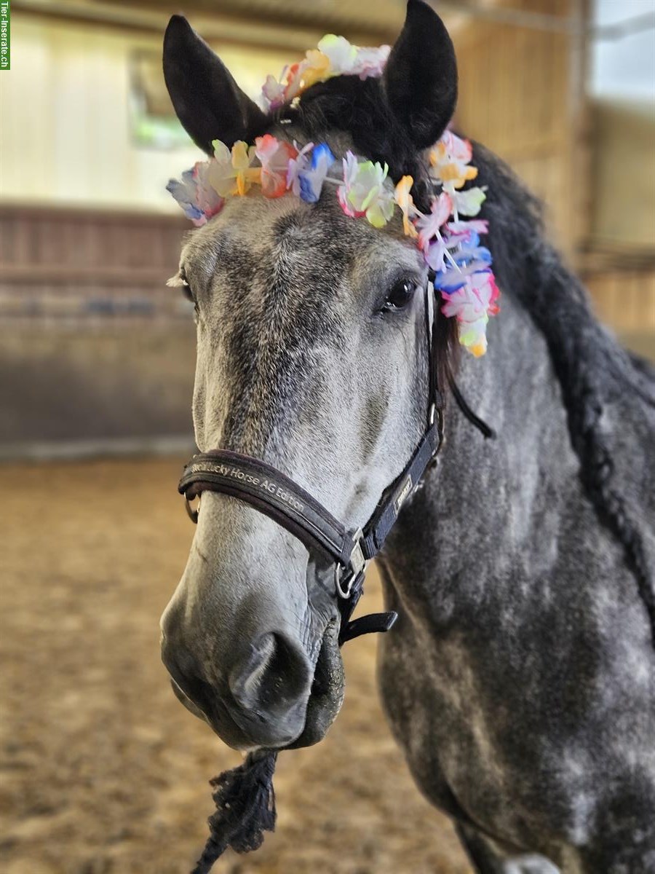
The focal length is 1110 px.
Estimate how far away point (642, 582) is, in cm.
117.4
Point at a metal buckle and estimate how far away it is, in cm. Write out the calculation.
Pixel: (351, 568)
Opposite edges: (340, 597), (362, 532)
Apparent size = √((362 − 340)² + (597 − 532)²) = 69 px
Real size ≈ 6.0 cm
Depth = focal length × real size / apparent size = 1110 × 6.0 / 69 = 96.5 cm
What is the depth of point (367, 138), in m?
1.024
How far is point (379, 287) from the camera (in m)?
0.967
